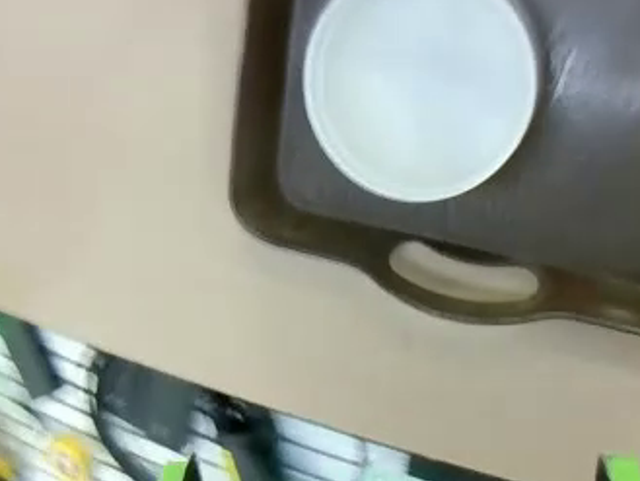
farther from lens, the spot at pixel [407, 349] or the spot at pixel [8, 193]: the spot at pixel [8, 193]
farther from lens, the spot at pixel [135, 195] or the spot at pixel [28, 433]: the spot at pixel [28, 433]
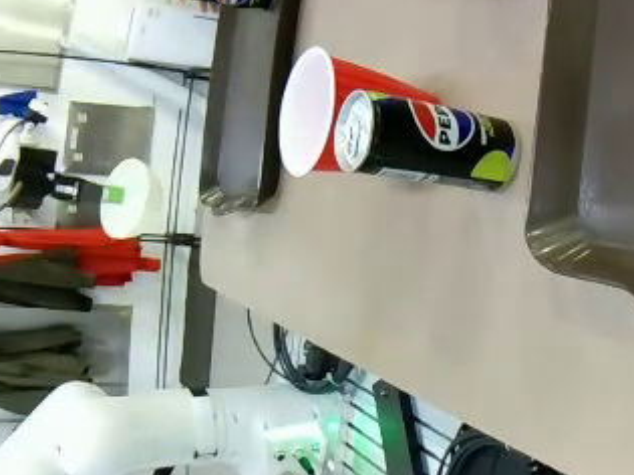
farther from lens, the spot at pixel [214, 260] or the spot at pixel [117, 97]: the spot at pixel [117, 97]
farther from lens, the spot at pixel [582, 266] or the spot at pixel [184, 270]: the spot at pixel [184, 270]
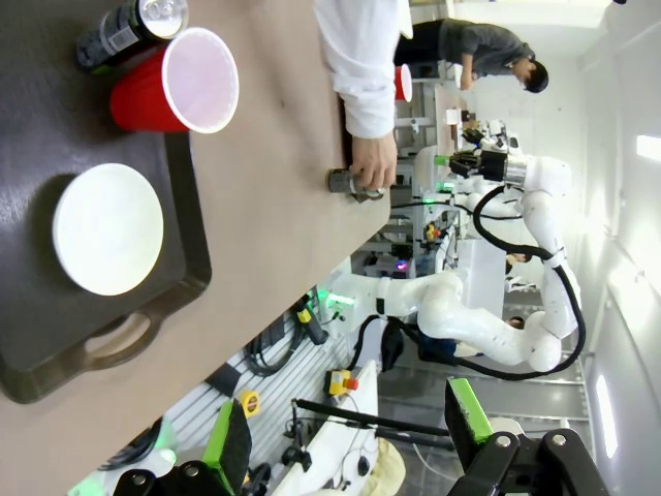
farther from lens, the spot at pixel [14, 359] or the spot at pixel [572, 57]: the spot at pixel [572, 57]
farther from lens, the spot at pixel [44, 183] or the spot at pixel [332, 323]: the spot at pixel [332, 323]
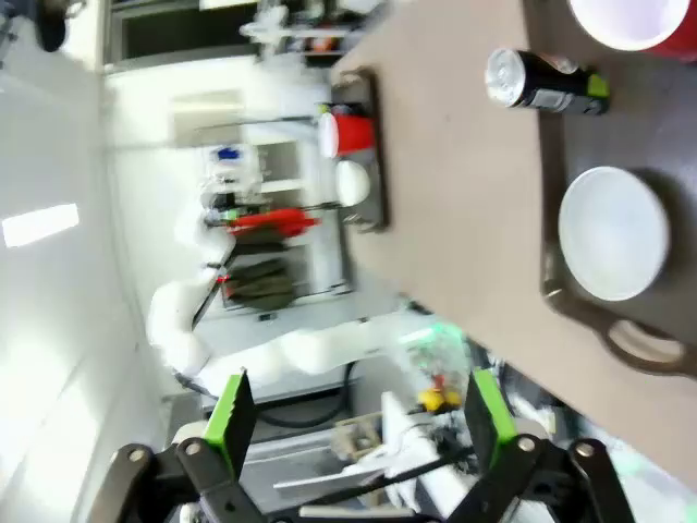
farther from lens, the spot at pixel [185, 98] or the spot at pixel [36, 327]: the spot at pixel [185, 98]
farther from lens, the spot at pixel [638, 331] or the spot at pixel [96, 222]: the spot at pixel [96, 222]
